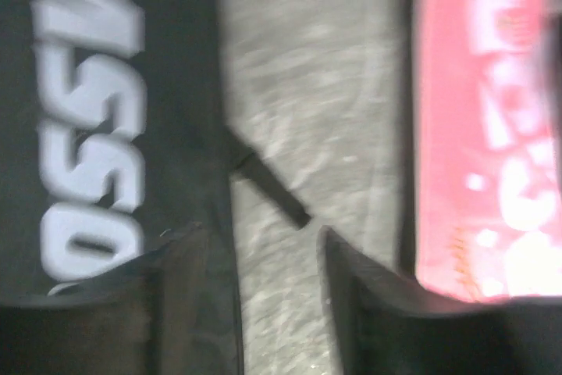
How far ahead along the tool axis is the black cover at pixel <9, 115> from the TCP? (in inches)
2.3 inches or so.

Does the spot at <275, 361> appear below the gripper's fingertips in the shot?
Yes.

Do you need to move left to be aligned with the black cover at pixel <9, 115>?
yes

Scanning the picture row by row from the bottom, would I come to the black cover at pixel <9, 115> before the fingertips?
No.

